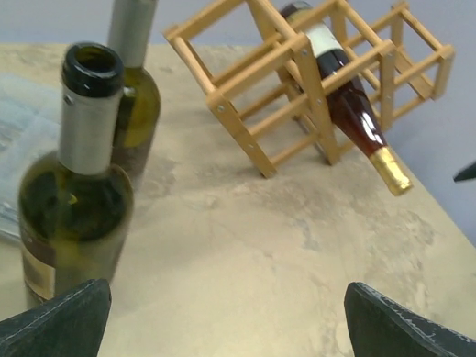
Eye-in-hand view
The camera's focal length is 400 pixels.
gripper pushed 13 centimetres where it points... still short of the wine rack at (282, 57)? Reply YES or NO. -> YES.
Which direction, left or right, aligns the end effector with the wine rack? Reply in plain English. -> Should be right.
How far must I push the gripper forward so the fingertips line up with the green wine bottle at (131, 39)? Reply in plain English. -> Looks like 20.5 centimetres.
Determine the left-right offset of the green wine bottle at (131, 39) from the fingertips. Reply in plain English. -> I'd say 7.5 centimetres left.
